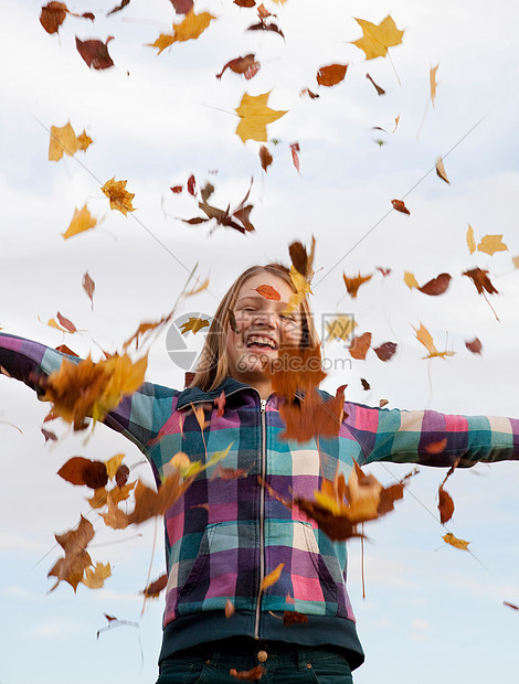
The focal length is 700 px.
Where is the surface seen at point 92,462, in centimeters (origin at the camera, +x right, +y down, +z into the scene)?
(-52, 38, 218)

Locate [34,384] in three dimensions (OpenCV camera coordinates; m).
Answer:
(-0.69, 0.13, 2.15)

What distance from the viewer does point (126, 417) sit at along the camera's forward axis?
7.32 ft

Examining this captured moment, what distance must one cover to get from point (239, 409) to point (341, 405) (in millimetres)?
330

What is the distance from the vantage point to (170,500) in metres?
1.95

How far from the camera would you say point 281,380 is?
7.10ft

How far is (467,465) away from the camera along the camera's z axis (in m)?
2.41

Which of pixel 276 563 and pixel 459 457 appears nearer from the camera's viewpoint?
pixel 276 563

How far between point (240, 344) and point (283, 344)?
151mm

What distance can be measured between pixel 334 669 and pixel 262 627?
0.77 feet

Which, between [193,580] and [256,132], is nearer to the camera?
[193,580]

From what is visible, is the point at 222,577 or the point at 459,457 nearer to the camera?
the point at 222,577

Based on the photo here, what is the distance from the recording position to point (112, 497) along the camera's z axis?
2191 millimetres

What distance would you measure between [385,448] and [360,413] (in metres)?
0.14

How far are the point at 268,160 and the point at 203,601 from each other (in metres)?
1.56

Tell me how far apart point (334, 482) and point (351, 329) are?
67cm

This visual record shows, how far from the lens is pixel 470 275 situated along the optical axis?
2.56 meters

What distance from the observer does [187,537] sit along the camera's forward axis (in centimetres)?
205

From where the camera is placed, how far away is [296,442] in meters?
2.19

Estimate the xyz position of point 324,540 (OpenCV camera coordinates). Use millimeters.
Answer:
(191, 586, 2080)

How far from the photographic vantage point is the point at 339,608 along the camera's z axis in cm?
199
